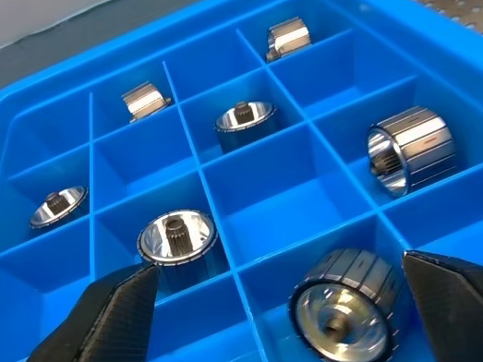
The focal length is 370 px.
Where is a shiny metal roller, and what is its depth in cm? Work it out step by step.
Pixel: (350, 305)
Edge pixels: (309, 271), (396, 347)
Size in the image = √((396 - 309)² + (347 - 271)²) = 116 px
Physical size ≈ 3.6 cm
Distance = focal length · physical size / size in the image = 370 · 3.6 / 116 = 11.5 cm
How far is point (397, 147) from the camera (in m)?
0.143
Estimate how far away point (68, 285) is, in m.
0.184
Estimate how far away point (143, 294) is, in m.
0.090
